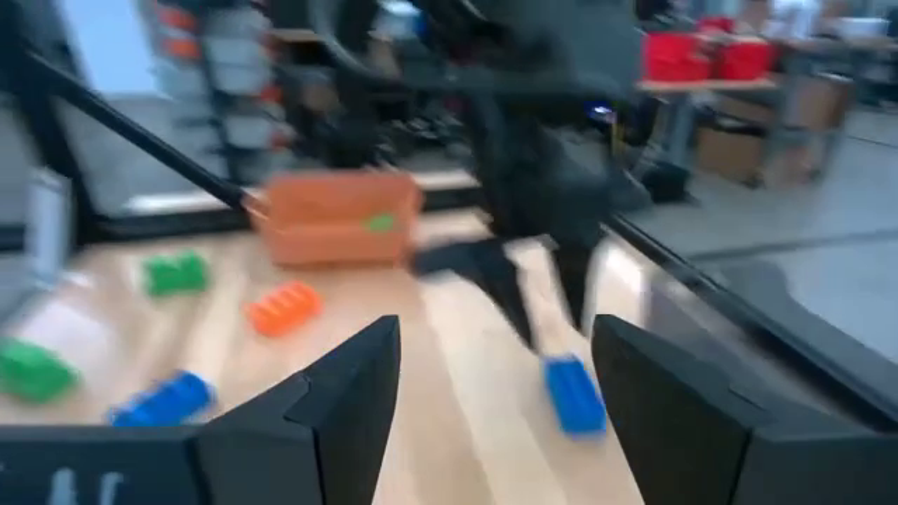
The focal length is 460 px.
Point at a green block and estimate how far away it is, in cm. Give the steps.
Pixel: (38, 378)
Edge pixels: (24, 398), (44, 349)
Apparent size = sqrt((44 - 24)^2 + (398 - 349)^2) = 53 px
Actual size: about 4.0 cm
Depth = focal length * actual size / apparent size = 460 * 4.0 / 53 = 34.7 cm
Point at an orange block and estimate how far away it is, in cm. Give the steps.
Pixel: (285, 309)
Edge pixels: (254, 326), (314, 292)
Apparent size = sqrt((314 - 254)^2 + (326 - 292)^2) = 69 px
Actual size: about 6.6 cm
Depth = focal length * actual size / apparent size = 460 * 6.6 / 69 = 44.0 cm
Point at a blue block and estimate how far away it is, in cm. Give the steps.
Pixel: (578, 404)
Edge pixels: (561, 357), (588, 432)
Apparent size = sqrt((588 - 561)^2 + (432 - 357)^2) = 80 px
Actual size: about 6.4 cm
Depth = focal length * actual size / apparent size = 460 * 6.4 / 80 = 36.8 cm
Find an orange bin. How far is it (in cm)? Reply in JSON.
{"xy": [316, 209], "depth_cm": 61.5}
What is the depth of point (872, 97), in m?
4.251
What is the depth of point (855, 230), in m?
2.579
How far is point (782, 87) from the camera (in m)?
2.830
